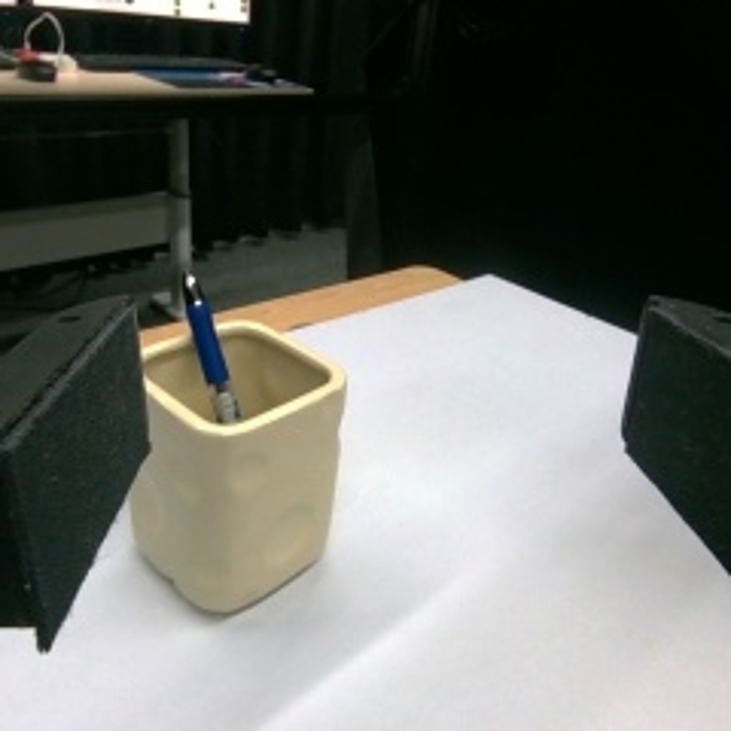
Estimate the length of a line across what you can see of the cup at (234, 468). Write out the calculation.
True size ≈ 13.6 cm
Opposite edges: (222, 611), (247, 323)
Size in pixels = sqrt((247 - 222)^2 + (611 - 323)^2) = 289 px
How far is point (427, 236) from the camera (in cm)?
163.0
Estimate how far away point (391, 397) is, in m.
0.50
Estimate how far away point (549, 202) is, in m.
1.27
